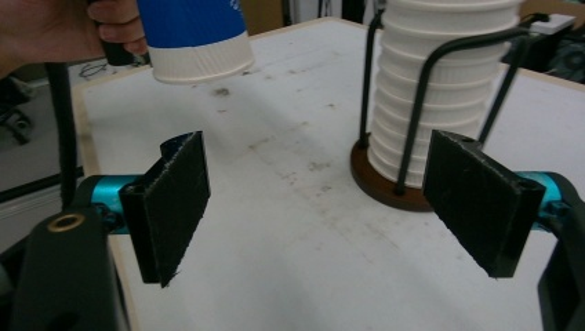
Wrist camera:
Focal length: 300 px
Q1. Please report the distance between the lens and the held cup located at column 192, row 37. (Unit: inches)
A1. 7.4 inches

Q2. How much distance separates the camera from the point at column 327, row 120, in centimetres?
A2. 34.2 centimetres

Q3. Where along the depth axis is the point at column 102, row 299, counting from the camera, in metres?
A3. 0.048 metres

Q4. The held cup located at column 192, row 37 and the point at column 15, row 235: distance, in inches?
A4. 55.7 inches

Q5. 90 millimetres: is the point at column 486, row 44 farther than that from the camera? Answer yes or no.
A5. yes

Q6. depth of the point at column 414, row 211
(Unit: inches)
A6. 9.1 inches

